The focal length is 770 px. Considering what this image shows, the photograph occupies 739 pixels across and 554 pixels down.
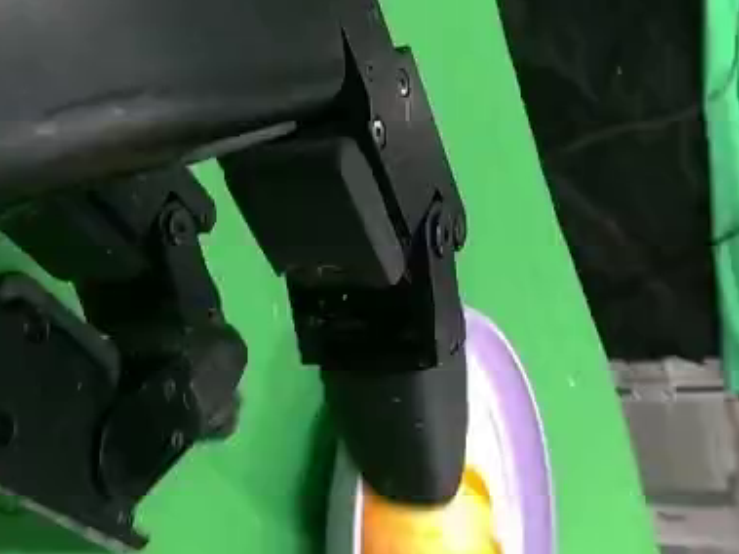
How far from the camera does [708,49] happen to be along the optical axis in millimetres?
875

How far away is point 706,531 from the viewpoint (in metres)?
1.361

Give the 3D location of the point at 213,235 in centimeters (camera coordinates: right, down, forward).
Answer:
(-4.9, -1.3, 24.3)

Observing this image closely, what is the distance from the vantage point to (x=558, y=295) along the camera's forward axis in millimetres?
544

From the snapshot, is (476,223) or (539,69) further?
(539,69)

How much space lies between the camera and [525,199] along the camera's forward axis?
0.511m

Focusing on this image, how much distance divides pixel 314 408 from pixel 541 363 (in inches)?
10.07

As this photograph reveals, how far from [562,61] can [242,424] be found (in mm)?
817

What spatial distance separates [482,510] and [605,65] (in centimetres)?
76.7

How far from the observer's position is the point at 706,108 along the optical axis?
0.910 m

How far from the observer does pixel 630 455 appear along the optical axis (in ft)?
2.181

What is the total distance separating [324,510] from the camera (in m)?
0.273

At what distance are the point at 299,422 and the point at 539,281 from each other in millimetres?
286

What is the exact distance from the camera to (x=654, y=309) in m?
1.078

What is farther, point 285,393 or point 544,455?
point 544,455

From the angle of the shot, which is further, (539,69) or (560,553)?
(539,69)

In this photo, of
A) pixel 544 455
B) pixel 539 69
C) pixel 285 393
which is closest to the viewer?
pixel 285 393

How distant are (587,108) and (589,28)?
0.098 m

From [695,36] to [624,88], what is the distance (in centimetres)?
9.6

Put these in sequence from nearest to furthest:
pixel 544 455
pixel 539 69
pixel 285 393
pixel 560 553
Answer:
pixel 285 393, pixel 544 455, pixel 560 553, pixel 539 69

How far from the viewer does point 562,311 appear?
54.9 cm

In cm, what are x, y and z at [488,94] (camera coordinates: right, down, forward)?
(7.3, -11.2, 47.8)

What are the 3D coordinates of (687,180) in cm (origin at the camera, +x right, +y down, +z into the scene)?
(39.5, -12.0, 96.4)
